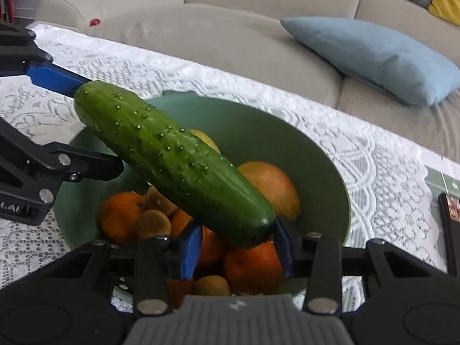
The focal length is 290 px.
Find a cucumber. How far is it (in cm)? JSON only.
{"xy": [185, 169], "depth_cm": 13.8}
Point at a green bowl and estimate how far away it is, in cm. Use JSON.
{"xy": [246, 132], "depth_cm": 25.9}
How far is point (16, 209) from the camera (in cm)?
8.8
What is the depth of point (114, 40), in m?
0.63
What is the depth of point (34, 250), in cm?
18.6
